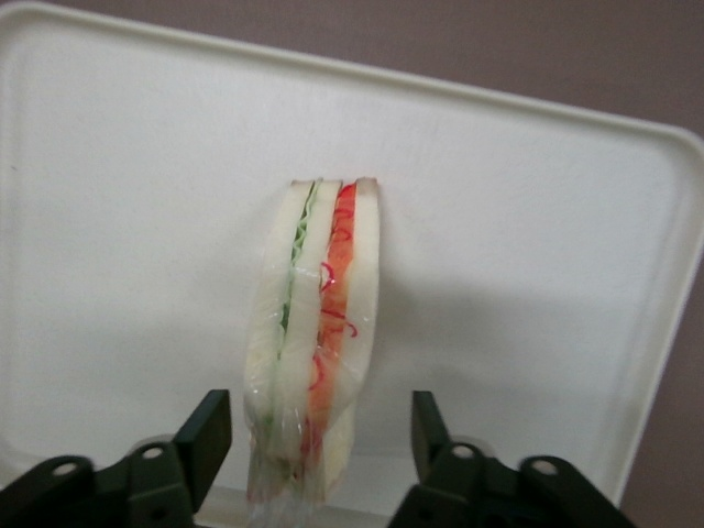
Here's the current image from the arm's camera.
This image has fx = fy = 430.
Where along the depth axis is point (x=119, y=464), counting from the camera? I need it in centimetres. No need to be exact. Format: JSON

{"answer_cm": 11}

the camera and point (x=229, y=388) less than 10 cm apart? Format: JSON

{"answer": false}

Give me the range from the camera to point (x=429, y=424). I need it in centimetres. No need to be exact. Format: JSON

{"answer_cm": 13}

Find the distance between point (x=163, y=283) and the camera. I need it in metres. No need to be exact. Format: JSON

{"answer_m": 0.24}

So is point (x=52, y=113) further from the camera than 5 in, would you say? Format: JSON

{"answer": true}

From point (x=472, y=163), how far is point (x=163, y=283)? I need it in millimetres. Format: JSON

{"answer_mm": 182}

